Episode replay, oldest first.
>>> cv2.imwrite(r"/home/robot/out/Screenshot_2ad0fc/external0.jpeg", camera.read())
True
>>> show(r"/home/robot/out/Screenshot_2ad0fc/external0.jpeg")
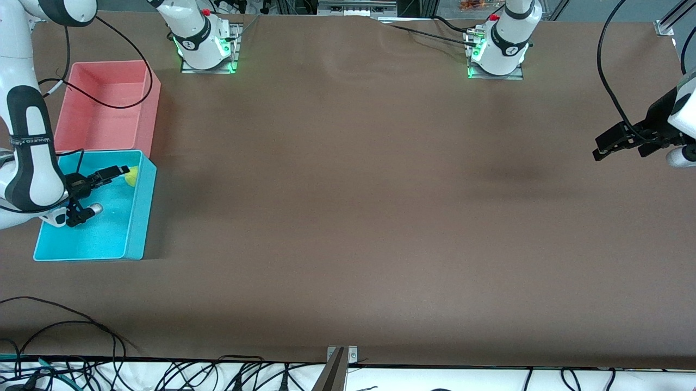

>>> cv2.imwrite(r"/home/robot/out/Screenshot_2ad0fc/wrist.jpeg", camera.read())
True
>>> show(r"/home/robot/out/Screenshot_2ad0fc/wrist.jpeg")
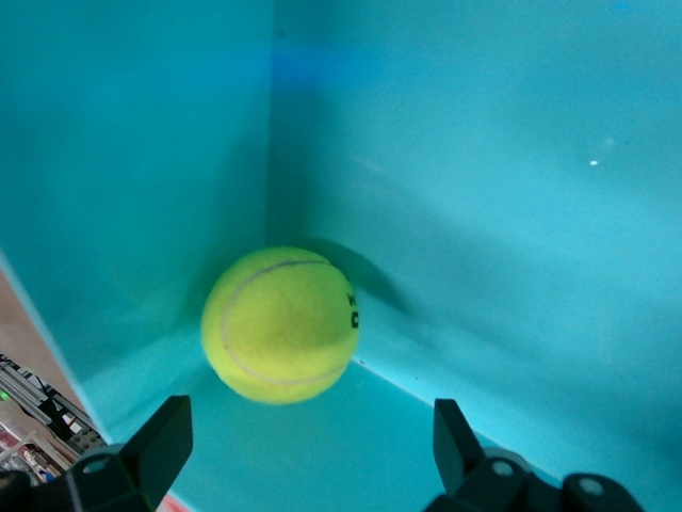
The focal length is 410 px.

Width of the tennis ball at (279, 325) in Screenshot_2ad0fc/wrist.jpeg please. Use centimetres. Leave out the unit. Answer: 6.3
